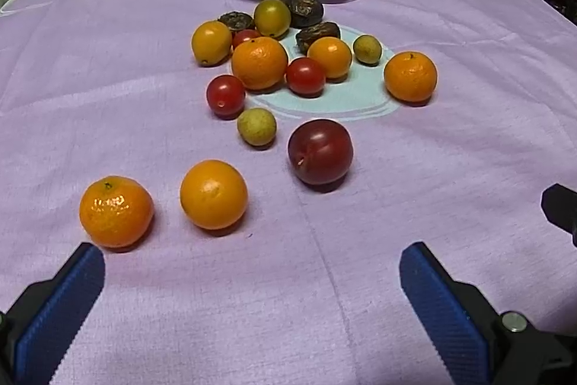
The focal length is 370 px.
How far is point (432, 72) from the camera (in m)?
0.249
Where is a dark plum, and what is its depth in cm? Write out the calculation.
Location: (321, 153)
Edges: (312, 120), (329, 185)
Size in pixels = √((329 - 312)² + (185 - 120)²) = 67 px
Physical size ≈ 3.8 cm
Distance = focal length × physical size / size in pixels = 370 × 3.8 / 67 = 21.0 cm
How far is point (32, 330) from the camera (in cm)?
6.3
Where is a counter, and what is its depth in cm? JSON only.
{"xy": [144, 328], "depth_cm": 15.2}
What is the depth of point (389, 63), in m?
0.265
